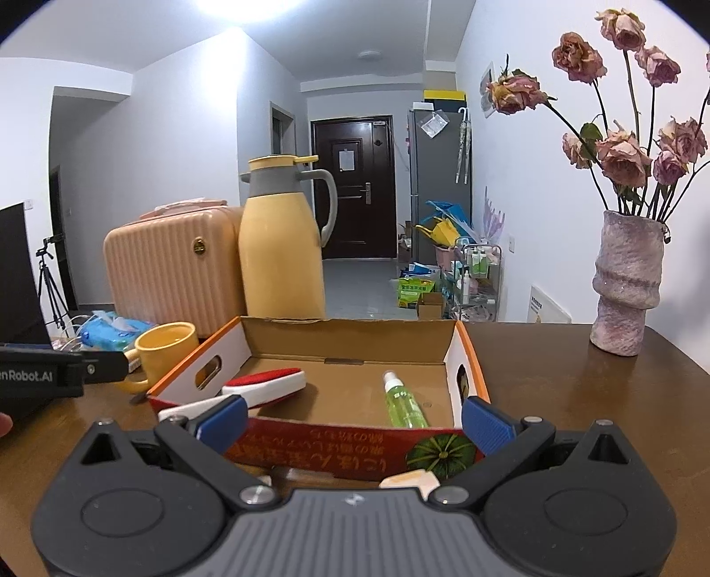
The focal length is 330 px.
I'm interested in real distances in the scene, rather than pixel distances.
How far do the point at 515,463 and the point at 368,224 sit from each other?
4.717m

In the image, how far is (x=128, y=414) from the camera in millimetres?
358

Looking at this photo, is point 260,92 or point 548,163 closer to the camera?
point 548,163

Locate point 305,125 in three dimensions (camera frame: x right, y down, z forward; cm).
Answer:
(-72.1, -280.1, 414.0)

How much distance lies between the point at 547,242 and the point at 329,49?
3.273 metres

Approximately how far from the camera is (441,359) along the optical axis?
46.1 centimetres

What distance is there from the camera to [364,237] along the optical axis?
464.8cm

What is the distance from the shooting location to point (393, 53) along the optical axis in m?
2.856

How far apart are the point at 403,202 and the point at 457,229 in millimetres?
2123

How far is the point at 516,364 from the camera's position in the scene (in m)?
0.454

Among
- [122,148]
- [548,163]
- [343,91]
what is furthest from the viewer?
[343,91]

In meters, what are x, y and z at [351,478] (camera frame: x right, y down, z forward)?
(-0.004, 0.142, 0.274)

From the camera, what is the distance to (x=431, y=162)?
2.678 m

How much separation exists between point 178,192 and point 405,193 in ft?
9.757

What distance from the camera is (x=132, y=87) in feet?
7.211

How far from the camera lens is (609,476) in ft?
0.164

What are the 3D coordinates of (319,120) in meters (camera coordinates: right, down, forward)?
(-0.522, -2.882, 4.119)

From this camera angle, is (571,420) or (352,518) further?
(571,420)

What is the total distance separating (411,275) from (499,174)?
1286mm

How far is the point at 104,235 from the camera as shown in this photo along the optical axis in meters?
2.843

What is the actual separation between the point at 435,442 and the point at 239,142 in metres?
2.918

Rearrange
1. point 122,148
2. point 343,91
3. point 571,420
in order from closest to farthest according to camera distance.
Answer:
point 571,420 < point 122,148 < point 343,91
